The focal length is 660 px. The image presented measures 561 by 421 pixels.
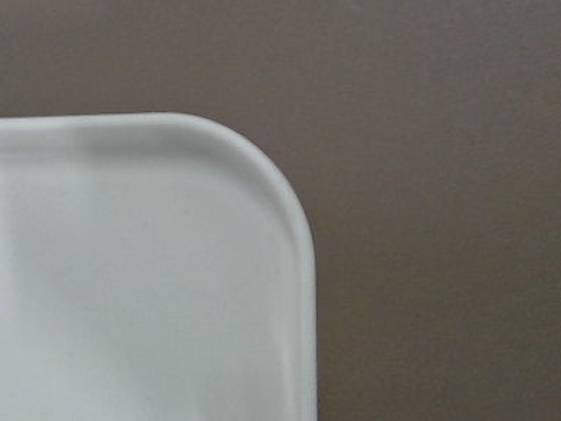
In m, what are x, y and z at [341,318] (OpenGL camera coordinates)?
(0.021, -0.036, -0.230)

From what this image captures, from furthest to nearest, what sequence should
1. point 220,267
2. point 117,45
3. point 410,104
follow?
point 117,45 > point 410,104 > point 220,267

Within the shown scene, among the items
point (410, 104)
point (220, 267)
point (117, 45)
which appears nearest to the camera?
point (220, 267)

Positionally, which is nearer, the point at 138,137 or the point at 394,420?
the point at 138,137

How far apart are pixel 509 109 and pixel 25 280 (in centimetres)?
14.9

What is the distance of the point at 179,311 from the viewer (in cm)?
15.6

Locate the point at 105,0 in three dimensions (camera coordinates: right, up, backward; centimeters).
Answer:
(-6.4, 7.7, -23.6)

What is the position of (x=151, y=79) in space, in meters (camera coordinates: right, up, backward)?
(-0.046, 0.047, -0.235)

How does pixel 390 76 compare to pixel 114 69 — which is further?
pixel 114 69

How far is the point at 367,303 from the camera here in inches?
8.93

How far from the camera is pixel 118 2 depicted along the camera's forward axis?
0.235 meters

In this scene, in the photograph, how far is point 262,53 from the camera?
224 millimetres

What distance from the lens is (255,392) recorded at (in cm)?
15.4

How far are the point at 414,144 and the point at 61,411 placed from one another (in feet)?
0.428

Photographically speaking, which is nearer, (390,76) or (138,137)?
(138,137)

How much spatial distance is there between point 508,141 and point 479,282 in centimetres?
4.6

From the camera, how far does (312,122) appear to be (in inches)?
8.78

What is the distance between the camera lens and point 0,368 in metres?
0.160

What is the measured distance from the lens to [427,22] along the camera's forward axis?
210 millimetres

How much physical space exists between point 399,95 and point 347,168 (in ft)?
0.096

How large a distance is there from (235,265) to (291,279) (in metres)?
0.013

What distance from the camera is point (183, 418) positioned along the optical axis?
0.155 m

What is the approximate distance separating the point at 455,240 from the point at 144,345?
0.356 feet
